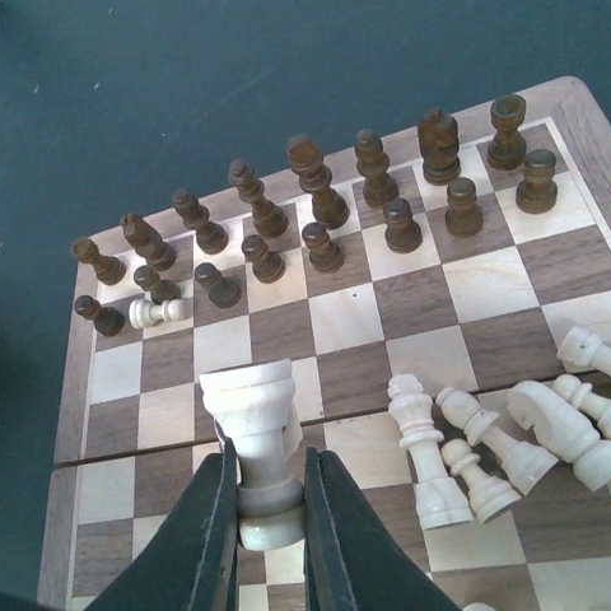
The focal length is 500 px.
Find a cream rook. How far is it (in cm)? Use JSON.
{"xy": [253, 405], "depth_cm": 8.4}
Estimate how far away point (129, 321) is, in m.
0.27
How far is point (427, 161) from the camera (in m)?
0.23
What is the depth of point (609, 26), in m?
0.27
